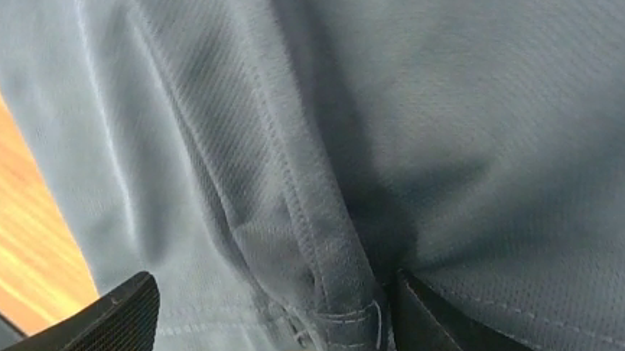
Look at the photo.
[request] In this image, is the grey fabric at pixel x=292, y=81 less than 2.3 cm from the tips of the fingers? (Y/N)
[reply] N.
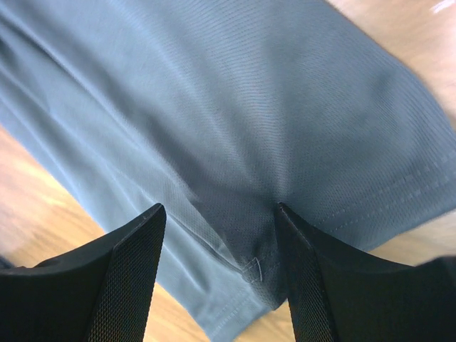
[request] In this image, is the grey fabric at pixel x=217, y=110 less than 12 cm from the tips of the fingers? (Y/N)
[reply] Y.
